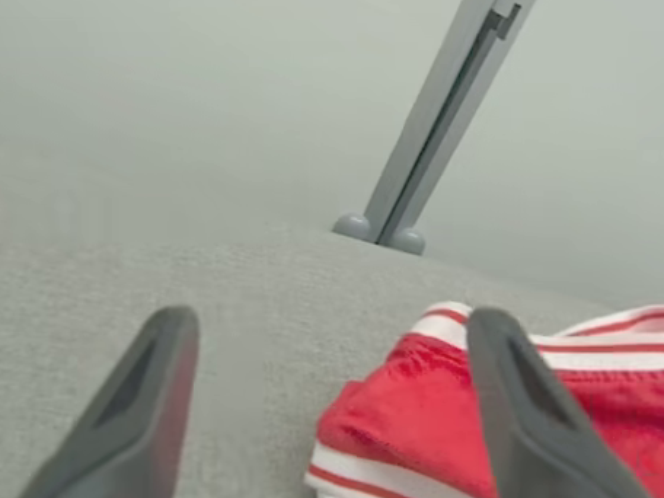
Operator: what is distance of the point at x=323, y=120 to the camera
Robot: 28.7 in
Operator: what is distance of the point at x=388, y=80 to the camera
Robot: 28.1 in
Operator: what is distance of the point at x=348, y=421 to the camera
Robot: 9.9 in
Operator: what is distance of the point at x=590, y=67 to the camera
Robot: 28.6 in
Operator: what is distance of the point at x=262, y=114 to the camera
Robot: 28.4 in
